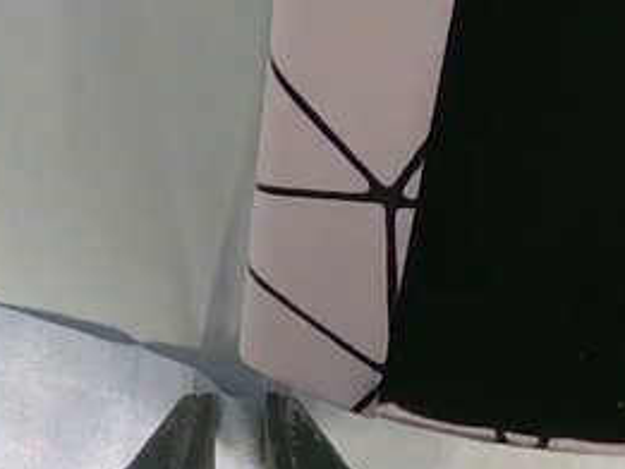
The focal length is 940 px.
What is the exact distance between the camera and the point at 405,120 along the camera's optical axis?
3.75 inches

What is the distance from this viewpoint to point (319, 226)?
0.339 ft

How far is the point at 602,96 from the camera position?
4.79 inches

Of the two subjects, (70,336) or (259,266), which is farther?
(70,336)

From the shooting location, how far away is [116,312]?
148 millimetres

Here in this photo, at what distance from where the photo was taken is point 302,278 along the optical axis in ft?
0.350

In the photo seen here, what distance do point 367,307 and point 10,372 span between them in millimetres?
80

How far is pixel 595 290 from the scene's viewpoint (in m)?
0.130

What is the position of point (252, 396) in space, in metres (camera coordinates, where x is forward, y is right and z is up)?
(0.150, -0.010, -0.026)

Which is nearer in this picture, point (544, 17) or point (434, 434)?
point (544, 17)

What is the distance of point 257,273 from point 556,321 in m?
0.045

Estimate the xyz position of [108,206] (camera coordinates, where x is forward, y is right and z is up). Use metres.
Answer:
(0.142, -0.031, 0.004)

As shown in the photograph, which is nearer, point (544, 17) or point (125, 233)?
point (544, 17)

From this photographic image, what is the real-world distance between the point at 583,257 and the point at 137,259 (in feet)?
0.214

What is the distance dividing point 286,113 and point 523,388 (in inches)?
1.70

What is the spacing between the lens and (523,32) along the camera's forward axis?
0.121 m

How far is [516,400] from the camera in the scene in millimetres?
109

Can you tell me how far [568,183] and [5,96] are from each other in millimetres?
81

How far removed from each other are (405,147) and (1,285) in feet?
0.273

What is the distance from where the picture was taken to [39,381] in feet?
0.512

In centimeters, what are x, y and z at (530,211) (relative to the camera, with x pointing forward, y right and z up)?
(12.8, 2.9, 0.3)
